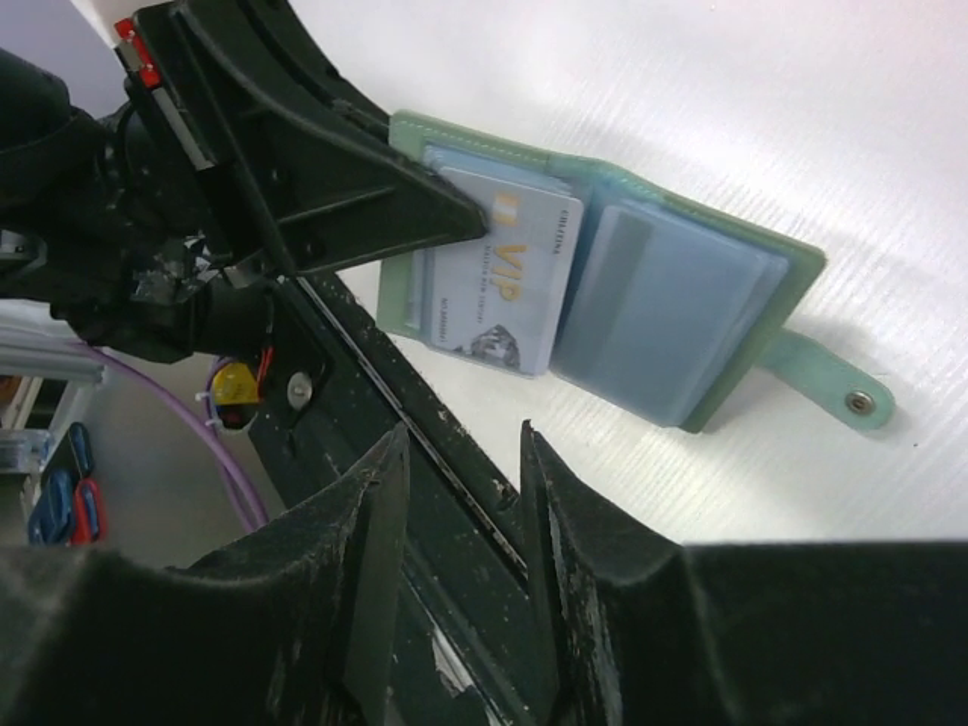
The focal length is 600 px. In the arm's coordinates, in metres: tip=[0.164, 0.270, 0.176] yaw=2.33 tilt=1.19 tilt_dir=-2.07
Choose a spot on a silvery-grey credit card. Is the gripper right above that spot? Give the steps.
Silvery-grey credit card: pixel (495, 286)
Where the gripper would land: (688, 464)
Gap right in the image: about -0.038 m
Gap up in the image: about 0.069 m
Image right, in the arm's axes = (cos(yaw), sin(yaw)) = (cos(2.33), sin(2.33)) = (-0.688, 0.725)
Image up, in the arm's axes = (-sin(yaw), cos(yaw)) = (-0.725, -0.688)
Move = gap right * image right + gap up * image up = -0.038 * (-0.688, 0.725) + 0.069 * (-0.725, -0.688) = (-0.024, -0.075) m
Goal = tip + move = (0.164, 0.270) + (-0.024, -0.075) = (0.140, 0.195) m
Length of the move = sqrt((-0.024)^2 + (-0.075)^2) = 0.079 m
Lined up (within 0.02 m)? 0.079 >= 0.02, so no
